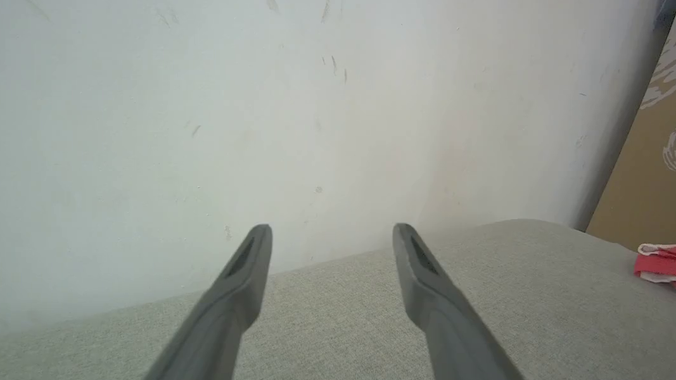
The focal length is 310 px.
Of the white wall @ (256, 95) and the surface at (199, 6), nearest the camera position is the surface at (199, 6).
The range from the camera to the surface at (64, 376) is 19.9 cm.
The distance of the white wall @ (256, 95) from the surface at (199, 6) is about 10.0 cm.
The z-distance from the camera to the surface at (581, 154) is 80.6 cm.
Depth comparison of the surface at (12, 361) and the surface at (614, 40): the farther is the surface at (614, 40).
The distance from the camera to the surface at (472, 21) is 47.2 cm.
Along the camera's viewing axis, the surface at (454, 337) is 6.6 cm out.
